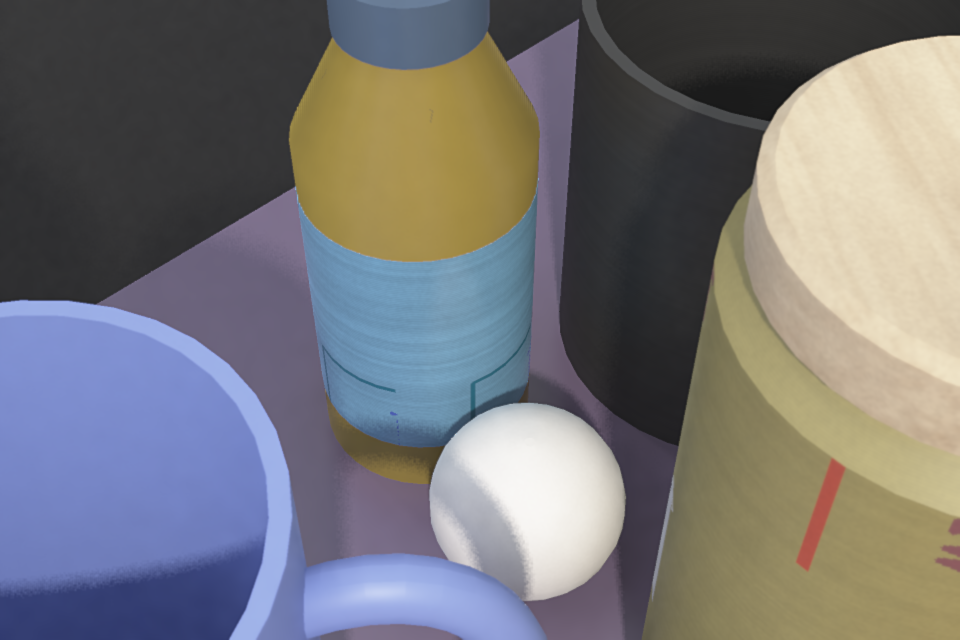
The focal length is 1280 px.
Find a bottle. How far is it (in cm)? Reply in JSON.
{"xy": [416, 226], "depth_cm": 24.6}
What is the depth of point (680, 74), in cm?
33.1
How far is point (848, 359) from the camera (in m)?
0.15
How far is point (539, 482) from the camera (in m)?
0.26
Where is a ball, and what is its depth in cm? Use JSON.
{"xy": [528, 499], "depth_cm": 25.9}
